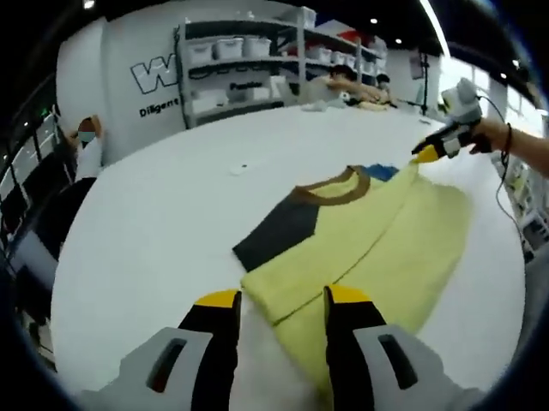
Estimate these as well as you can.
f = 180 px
the surface at (312, 162) camera range: 34 cm.
the surface at (258, 283) distance from lens: 14 cm.
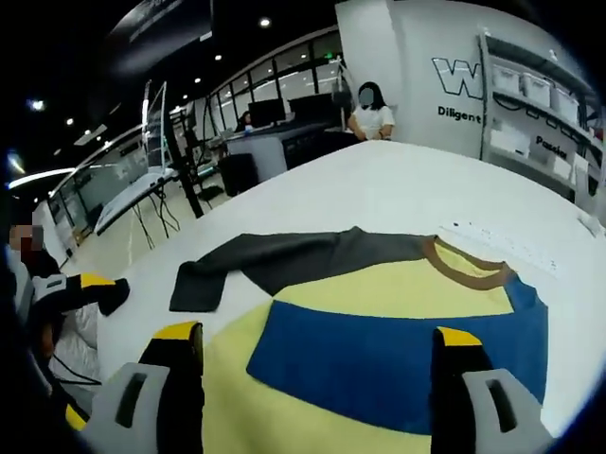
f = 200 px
the surface at (308, 74) camera range: 274 cm.
the surface at (332, 97) distance from lens: 201 cm.
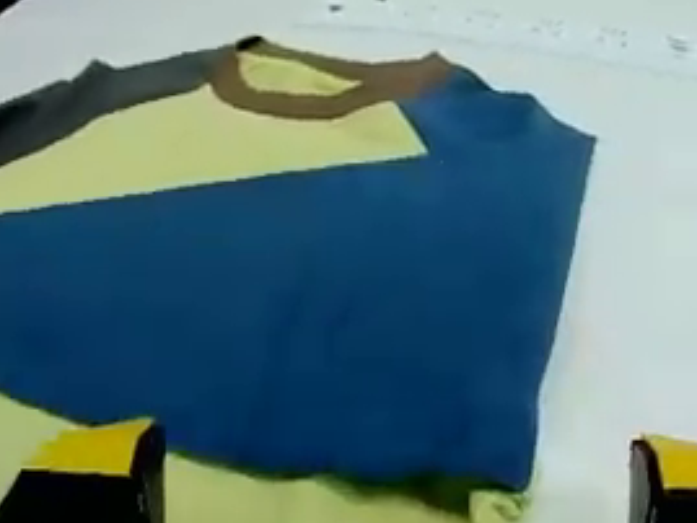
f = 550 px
the surface at (338, 68) camera range: 28 cm.
the surface at (483, 387) distance from lens: 15 cm.
